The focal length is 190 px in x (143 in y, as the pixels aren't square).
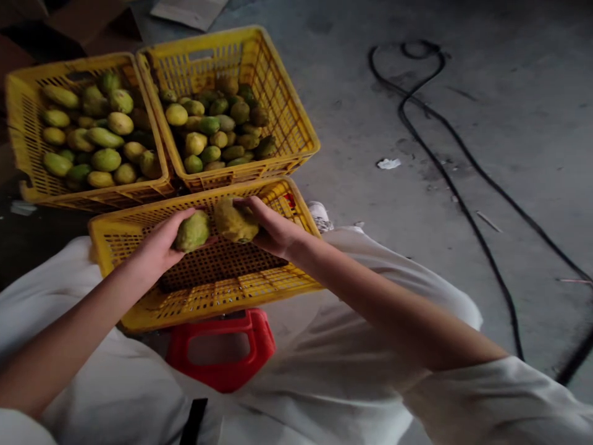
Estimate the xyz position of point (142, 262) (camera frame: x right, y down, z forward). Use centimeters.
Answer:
(-17.0, 6.3, 17.5)

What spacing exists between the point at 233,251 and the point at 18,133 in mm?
728

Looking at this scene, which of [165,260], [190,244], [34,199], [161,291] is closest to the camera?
[165,260]

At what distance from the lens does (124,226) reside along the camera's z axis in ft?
1.310

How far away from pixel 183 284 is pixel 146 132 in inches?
25.31

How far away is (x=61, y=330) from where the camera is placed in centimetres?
12.1

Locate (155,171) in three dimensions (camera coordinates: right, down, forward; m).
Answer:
(-0.334, -0.173, 0.391)

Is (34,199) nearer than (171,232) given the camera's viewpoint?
No

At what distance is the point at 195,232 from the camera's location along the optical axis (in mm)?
228

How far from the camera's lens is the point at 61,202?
0.985 feet

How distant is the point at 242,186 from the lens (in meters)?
0.435

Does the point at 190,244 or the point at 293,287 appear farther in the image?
the point at 293,287

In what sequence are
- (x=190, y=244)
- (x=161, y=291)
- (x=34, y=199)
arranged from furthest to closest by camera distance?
1. (x=161, y=291)
2. (x=34, y=199)
3. (x=190, y=244)

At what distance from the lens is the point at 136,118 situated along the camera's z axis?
40.3 centimetres

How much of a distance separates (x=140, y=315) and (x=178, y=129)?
74.4cm

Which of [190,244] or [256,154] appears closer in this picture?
[190,244]

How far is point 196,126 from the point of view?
1.639 ft

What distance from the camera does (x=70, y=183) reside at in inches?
14.41

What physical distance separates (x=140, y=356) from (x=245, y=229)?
0.328 m

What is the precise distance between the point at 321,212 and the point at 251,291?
0.404 metres

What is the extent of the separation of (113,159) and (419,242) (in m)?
1.054

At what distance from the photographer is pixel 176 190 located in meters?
0.463

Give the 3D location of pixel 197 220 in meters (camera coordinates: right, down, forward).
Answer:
(-0.127, -0.004, 0.234)
